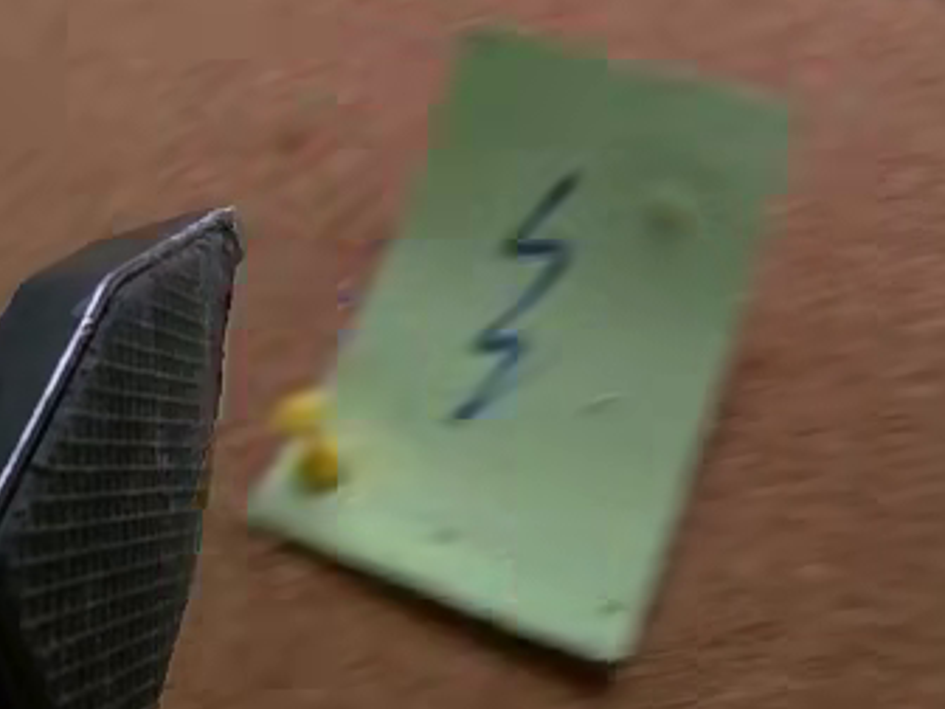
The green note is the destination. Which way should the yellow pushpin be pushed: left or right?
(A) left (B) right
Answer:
B
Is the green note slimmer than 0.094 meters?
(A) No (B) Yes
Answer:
B
